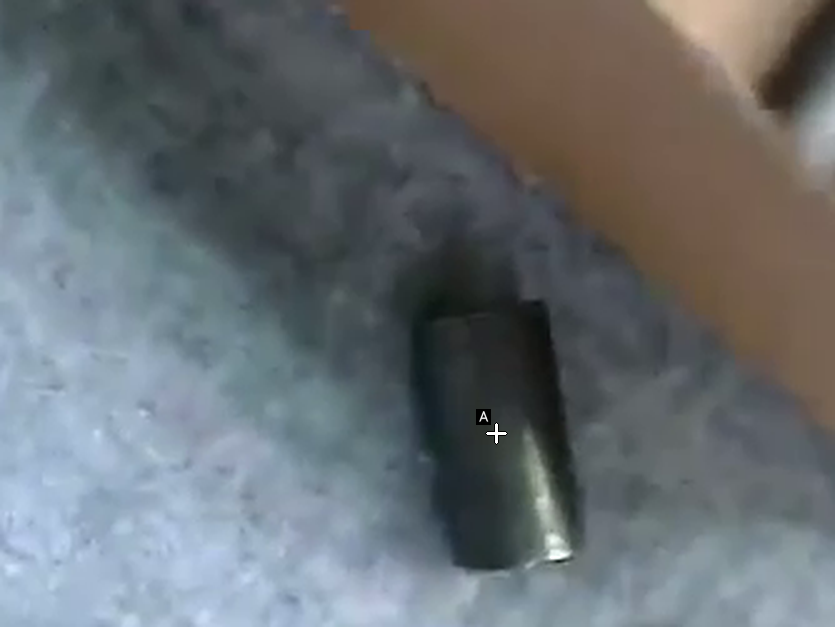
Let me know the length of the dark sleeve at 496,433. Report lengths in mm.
35
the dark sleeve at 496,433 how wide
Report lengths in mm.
19
